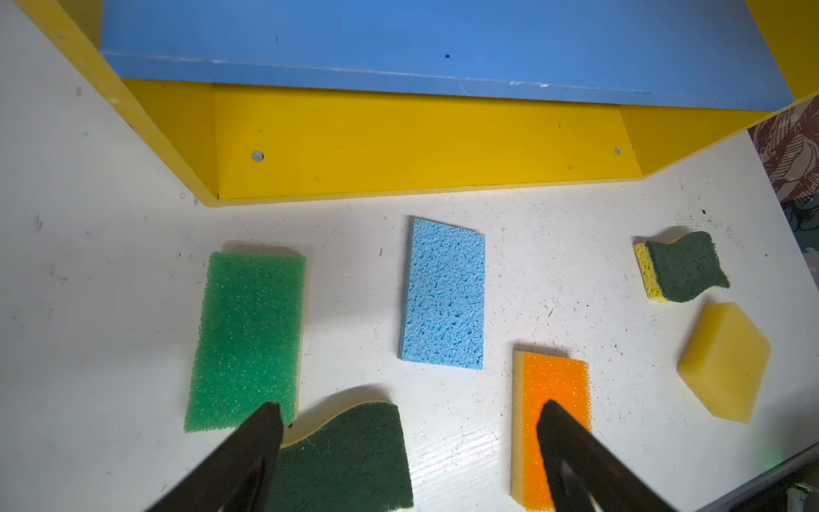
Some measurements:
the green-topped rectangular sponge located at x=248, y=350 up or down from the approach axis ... down
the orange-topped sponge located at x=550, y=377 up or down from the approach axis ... down
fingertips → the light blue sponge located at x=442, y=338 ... 16.2 cm
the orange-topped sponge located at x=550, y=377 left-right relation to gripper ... right
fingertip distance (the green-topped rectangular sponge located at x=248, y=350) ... 15.9 cm
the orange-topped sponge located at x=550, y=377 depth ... 26.4 cm
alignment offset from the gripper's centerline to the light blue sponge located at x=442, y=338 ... 3.2 cm right / 9.0 cm down
